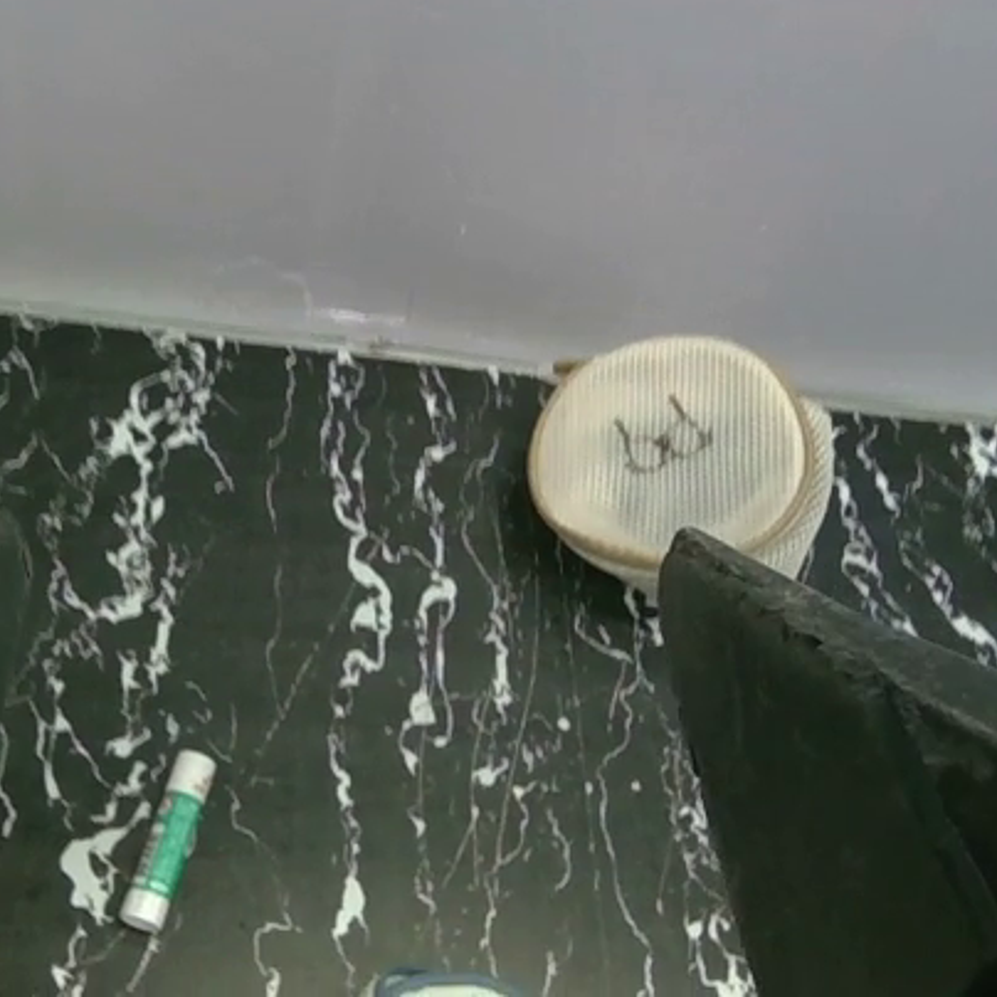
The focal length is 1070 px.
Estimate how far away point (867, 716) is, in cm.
8.7
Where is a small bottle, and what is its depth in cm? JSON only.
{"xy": [149, 897], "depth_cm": 48.4}
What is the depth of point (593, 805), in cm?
56.2
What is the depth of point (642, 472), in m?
0.630
